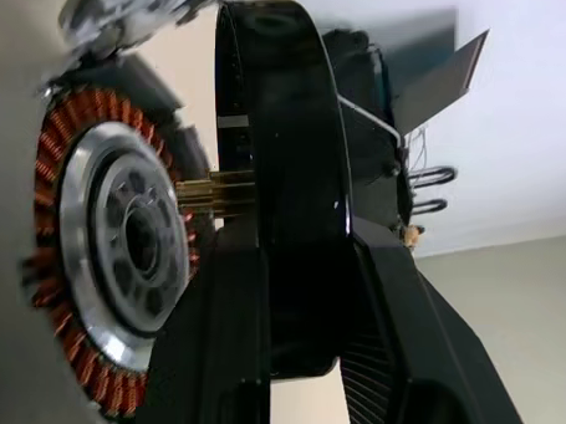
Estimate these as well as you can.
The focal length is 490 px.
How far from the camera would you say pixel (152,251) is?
Looking through the camera, pixel (152,251) is about 125 millimetres away.
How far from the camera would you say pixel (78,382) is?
Looking through the camera, pixel (78,382) is about 85 millimetres away.
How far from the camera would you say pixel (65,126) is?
Looking through the camera, pixel (65,126) is about 98 millimetres away.
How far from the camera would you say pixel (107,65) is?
Looking through the camera, pixel (107,65) is about 112 millimetres away.
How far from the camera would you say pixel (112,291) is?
Looking through the camera, pixel (112,291) is about 101 millimetres away.
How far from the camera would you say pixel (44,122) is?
Looking through the camera, pixel (44,122) is about 91 millimetres away.
